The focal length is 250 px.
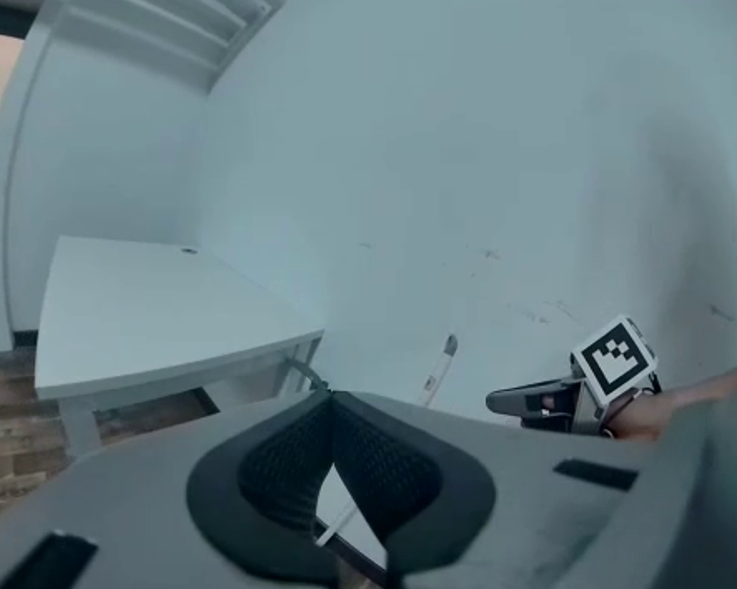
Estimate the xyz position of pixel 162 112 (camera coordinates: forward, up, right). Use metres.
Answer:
(0.871, 0.977, -1.089)

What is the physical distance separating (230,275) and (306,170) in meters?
0.46

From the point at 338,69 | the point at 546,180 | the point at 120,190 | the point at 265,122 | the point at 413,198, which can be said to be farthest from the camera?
the point at 120,190

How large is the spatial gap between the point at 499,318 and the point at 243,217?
88.2 centimetres

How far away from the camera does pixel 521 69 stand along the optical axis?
0.39 metres

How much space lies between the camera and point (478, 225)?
48.3 cm

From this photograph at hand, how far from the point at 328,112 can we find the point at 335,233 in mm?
385

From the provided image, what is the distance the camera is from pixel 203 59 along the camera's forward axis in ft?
2.94

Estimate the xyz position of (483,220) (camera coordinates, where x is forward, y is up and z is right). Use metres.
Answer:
(0.478, 0.144, 0.233)

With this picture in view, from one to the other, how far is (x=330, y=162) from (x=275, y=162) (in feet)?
0.82

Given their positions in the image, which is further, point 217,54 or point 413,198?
point 217,54

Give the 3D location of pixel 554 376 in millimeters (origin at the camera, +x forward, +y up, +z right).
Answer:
(431, -161, 358)

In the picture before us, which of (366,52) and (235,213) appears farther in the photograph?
(235,213)

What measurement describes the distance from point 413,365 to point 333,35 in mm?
1059

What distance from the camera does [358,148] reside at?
59.7 centimetres

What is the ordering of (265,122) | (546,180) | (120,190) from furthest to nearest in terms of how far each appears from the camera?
1. (120,190)
2. (265,122)
3. (546,180)

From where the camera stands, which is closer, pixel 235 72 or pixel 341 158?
pixel 341 158

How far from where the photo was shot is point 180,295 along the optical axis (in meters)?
0.55

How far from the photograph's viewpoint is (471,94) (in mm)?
450

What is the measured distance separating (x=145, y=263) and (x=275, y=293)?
456 mm

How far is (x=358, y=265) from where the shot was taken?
62.1 cm

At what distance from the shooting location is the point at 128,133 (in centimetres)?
78.1

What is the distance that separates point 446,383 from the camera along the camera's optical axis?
21.03 inches
